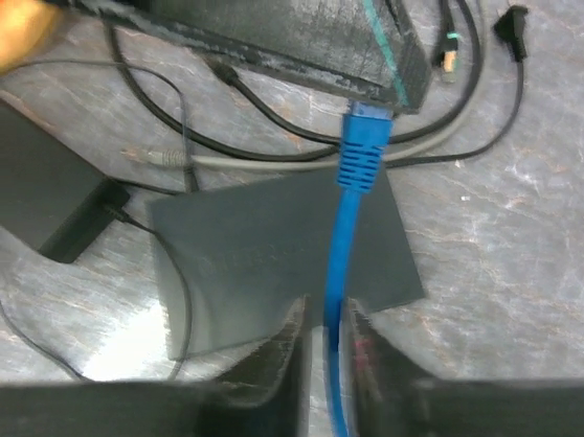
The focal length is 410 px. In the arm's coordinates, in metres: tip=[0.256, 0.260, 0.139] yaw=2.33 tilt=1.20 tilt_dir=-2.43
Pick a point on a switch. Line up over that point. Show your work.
Switch: pixel (283, 40)
Where the gripper would land: (327, 309)
Error right in the picture ≈ -0.018 m
Error up in the picture ≈ 0.049 m
Picture right, in the arm's axes = (cos(yaw), sin(yaw)) = (cos(2.33), sin(2.33)) = (-0.688, 0.725)
Picture up, in the arm's axes = (-sin(yaw), cos(yaw)) = (-0.725, -0.688)
Move = error right · picture right + error up · picture up = -0.018 · (-0.688, 0.725) + 0.049 · (-0.725, -0.688) = (-0.023, -0.047) m
Goal = tip + move = (0.256, 0.260) + (-0.023, -0.047) = (0.233, 0.213) m
Length of the move = √((-0.023)² + (-0.047)²) = 0.052 m
Already lined up (within 0.02 m)? 0.052 ≥ 0.02, so no
